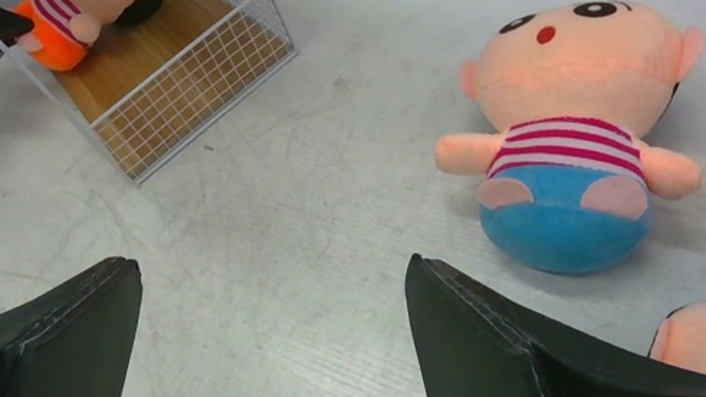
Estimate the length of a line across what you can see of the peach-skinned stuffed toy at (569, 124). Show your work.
Real size ≈ 15.7 cm
Edges: (566, 272), (572, 6)
Apparent size = √((572 − 566)² + (272 − 6)²) = 266 px
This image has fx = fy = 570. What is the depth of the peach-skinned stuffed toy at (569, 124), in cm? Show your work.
Depth = focal length × real size / apparent size = 570 × 15.7 / 266 = 33.6 cm
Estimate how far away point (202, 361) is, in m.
0.40
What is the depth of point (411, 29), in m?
0.50
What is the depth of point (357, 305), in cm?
38.0
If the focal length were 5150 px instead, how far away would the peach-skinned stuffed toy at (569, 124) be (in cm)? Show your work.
Depth = focal length × real size / apparent size = 5150 × 15.7 / 266 = 304.0 cm
